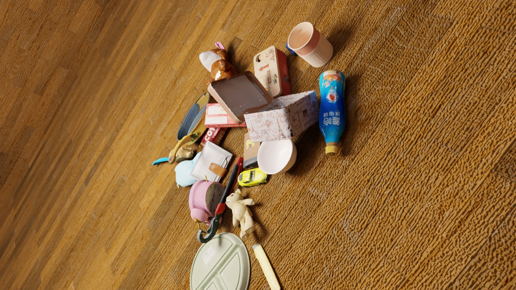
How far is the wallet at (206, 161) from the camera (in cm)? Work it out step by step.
Edges: (217, 145), (198, 180)
Real size: about 12.5 cm
Apparent size = sqrt((217 - 198)^2 + (180 - 145)^2) = 40 px
Focal length: about 370 px
Depth = focal length * real size / apparent size = 370 * 12.5 / 40 = 115.6 cm
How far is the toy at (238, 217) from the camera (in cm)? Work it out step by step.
Edges: (231, 192), (247, 239)
Real size: about 13.3 cm
Apparent size = sqrt((247 - 231)^2 + (239 - 192)^2) = 50 px
Depth = focal length * real size / apparent size = 370 * 13.3 / 50 = 98.4 cm
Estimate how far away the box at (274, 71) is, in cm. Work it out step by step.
Edges: (269, 47), (275, 97)
Real size: about 15.3 cm
Apparent size = sqrt((275 - 269)^2 + (97 - 47)^2) = 50 px
Depth = focal length * real size / apparent size = 370 * 15.3 / 50 = 113.2 cm
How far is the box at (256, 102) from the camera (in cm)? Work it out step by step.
Edges: (207, 87), (318, 120)
Real size: about 29.8 cm
Apparent size = sqrt((318 - 207)^2 + (120 - 87)^2) = 116 px
Depth = focal length * real size / apparent size = 370 * 29.8 / 116 = 95.1 cm
